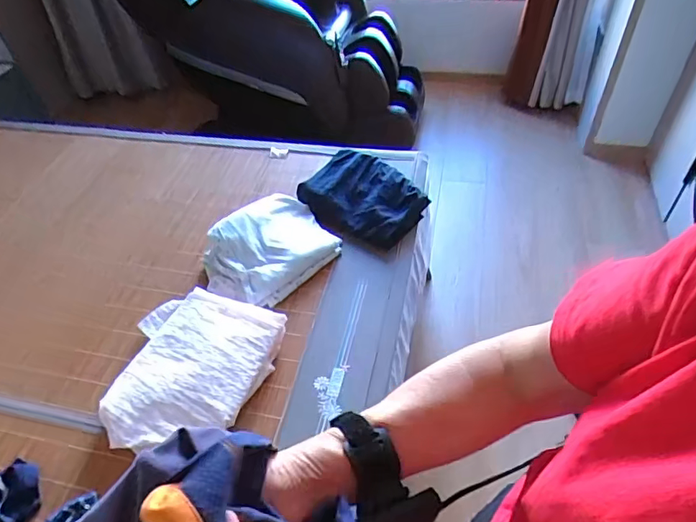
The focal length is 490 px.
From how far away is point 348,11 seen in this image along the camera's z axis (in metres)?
2.635

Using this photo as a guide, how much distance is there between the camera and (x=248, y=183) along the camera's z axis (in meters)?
1.404

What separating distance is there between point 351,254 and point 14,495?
2.545 feet

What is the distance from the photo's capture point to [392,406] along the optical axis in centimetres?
39.2

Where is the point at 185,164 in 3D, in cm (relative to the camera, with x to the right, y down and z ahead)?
(-46.3, -27.6, 140.8)

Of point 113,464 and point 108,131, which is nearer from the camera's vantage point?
point 113,464

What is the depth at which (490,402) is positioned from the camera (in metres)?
0.391

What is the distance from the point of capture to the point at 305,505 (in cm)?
34.6

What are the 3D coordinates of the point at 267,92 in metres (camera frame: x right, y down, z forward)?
(-0.369, -0.777, 2.269)

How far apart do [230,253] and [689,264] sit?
3.171 ft

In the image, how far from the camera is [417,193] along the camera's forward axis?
126.6cm

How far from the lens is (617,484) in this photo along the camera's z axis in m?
0.242

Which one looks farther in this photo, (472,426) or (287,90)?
(287,90)

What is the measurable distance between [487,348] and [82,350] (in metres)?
0.925

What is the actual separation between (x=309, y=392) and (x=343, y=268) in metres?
0.326

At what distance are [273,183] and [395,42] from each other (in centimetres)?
153.1

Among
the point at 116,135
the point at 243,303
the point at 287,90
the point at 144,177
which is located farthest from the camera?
the point at 287,90

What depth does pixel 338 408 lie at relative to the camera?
0.910 m

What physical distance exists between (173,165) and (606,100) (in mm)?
2181

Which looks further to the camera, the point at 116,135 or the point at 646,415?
the point at 116,135

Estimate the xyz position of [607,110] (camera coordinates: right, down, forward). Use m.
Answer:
(1.324, -0.769, 2.514)

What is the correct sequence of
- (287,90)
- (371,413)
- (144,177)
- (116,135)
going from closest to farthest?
(371,413)
(144,177)
(116,135)
(287,90)

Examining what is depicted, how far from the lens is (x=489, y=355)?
408 mm
